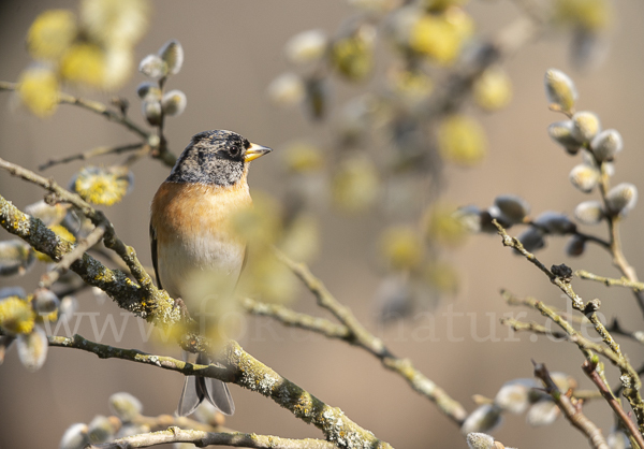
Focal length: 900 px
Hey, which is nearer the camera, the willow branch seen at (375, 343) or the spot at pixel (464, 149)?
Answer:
the spot at pixel (464, 149)
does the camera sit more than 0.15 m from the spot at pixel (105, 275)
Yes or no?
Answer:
yes
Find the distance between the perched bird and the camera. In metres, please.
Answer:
0.459 m
